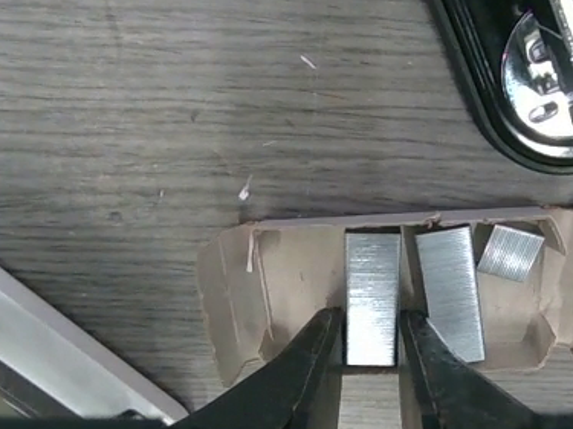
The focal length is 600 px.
Query: Does the brown cardboard tray seen at (242, 298) appear on the left or right relative to the tool tip? Tell me briefly.
Result: Left.
